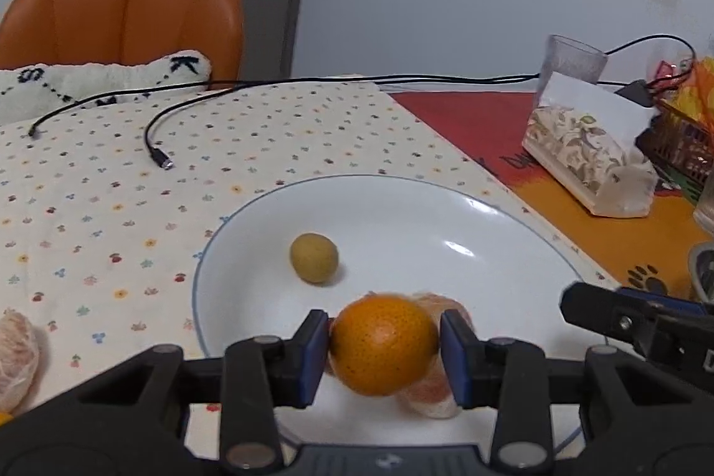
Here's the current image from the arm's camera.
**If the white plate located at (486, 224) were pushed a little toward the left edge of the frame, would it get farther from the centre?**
No.

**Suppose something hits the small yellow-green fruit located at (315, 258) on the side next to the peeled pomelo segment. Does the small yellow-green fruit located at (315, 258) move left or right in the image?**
Left.

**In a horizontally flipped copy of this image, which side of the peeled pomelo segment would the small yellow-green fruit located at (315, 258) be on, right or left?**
Right.

